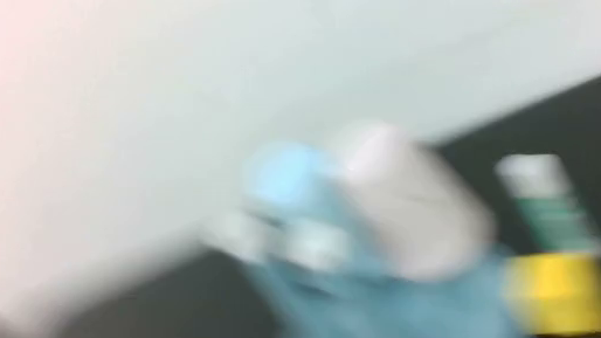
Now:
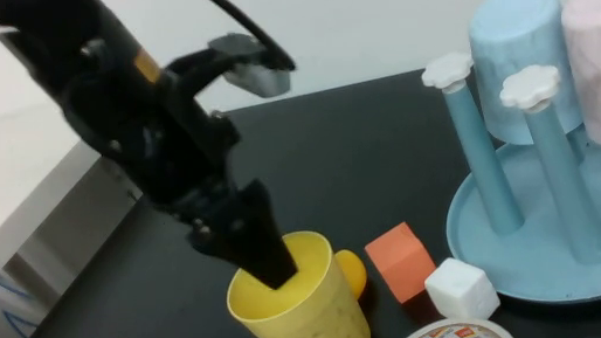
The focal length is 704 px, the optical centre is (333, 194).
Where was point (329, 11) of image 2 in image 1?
[144, 183]
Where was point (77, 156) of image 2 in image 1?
out of view
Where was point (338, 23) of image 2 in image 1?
[156, 193]
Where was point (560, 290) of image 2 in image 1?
out of view
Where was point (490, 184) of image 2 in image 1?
[312, 334]
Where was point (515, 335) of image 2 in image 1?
out of view
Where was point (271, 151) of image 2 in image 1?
[108, 333]
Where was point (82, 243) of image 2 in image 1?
out of view
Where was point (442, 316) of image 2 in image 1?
out of view
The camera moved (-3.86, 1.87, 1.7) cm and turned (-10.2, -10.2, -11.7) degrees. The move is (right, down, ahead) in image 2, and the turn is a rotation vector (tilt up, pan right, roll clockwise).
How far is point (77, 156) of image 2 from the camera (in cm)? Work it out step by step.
Match in image 1: out of view, so can't triangulate
Depth by eye: about 86.8 cm
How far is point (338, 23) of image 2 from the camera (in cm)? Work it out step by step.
Match in image 1: (156, 193)
Lens distortion: small
Corrected for the turn = (156, 193) rotated by (10.2, 10.2, 11.7) degrees = (299, 45)
Shift in x = 299 - 338 = -39 px
Pixels from centre = 299 - 333 = -34 px
Depth = (focal length * move right - pixels from centre * move ahead) / shift = (704 * (-3.86) - (-34) * 1.7) / (-39) = (-2717.44 - (-57.8)) / (-39) = -2659.64 / (-39) = 68.2 cm
